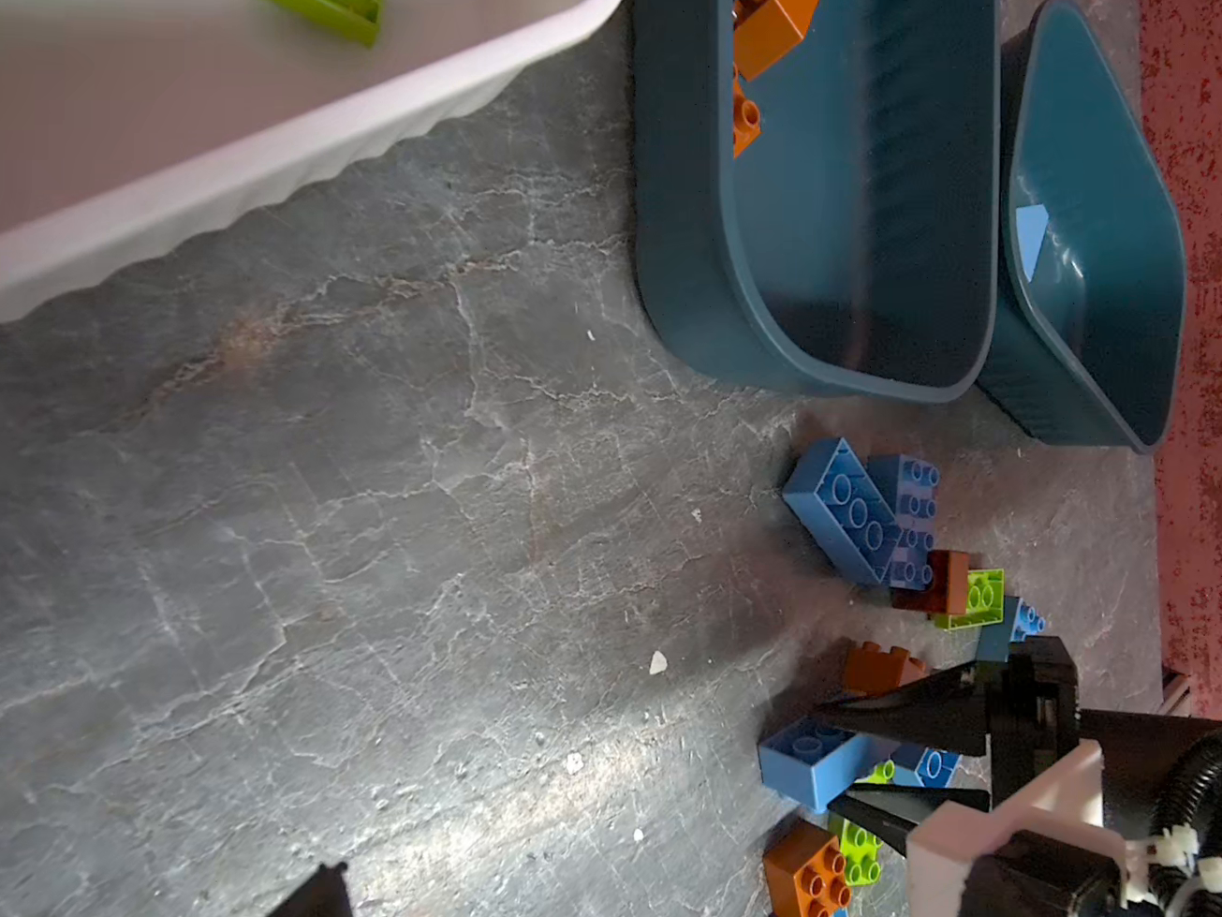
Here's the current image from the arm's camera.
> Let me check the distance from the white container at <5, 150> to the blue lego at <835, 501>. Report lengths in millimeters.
Around 277 millimeters.
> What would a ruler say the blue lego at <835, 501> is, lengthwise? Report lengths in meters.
I'd guess 0.072 meters.
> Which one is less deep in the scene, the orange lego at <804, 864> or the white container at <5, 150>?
That's the white container.
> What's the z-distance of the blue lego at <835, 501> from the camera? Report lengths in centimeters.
Roughly 28.7 centimeters from the viewpoint.
